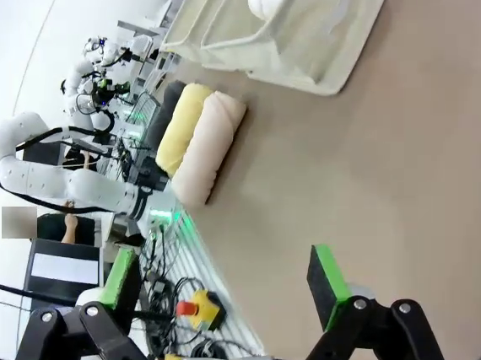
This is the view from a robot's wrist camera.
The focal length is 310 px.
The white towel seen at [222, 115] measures 0.066m across.
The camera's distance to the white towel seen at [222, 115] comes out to 0.519m.
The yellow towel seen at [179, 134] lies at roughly 0.676m from the camera.
